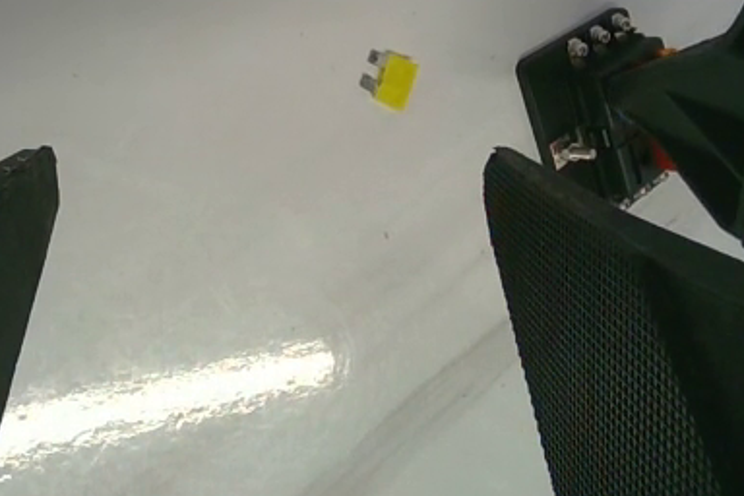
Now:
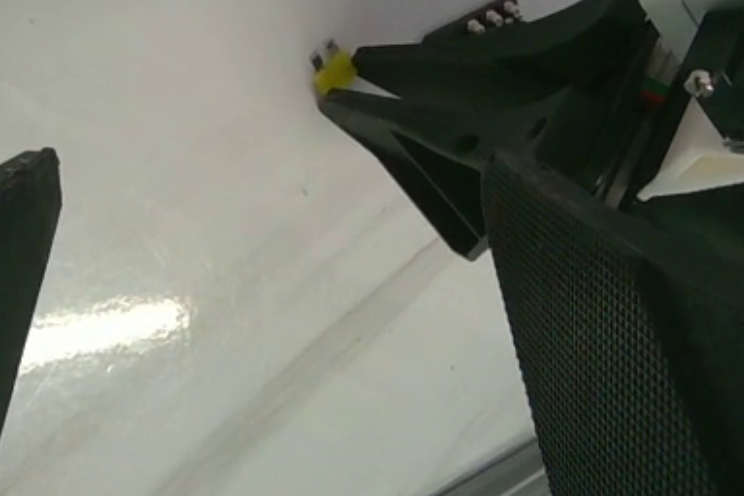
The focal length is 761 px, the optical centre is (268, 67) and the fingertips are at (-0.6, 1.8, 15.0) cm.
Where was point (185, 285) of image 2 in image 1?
[257, 336]
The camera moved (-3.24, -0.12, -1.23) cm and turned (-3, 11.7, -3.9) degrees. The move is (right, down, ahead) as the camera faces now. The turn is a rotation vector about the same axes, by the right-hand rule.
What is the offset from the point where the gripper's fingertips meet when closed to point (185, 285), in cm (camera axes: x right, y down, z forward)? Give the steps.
In image 1: (257, 336)
Lens distortion: small
With the camera's turn undone = (257, 336) rotated by (3, -11.7, 3.9) degrees = (83, 292)
Parallax in x = 83 - 185 = -102 px
Pixels from centre = 83 - 268 = -185 px
Depth = (focal length · move right - pixels from centre · move ahead) / parallax = (761 · (-3.24) - (-185) · (-1.23)) / (-102) = (-2465.64 - 227.55) / (-102) = -2693.19 / (-102) = 26.4 cm
Right of the camera = (x - centre x) · depth / focal length = (185 - 268) · 26.4 / 761 = -2.9 cm
Down from the camera = (y - centre y) · depth / focal length = (285 - 67) · 26.4 / 761 = 7.6 cm
Offset = (right, down, depth) - fingertips = (-2.9, 7.6, 26.4) - (-0.6, 1.8, 15.0) = (-2.3, 5.8, 11.4) cm
Would the fingertips close on that exact spot? no
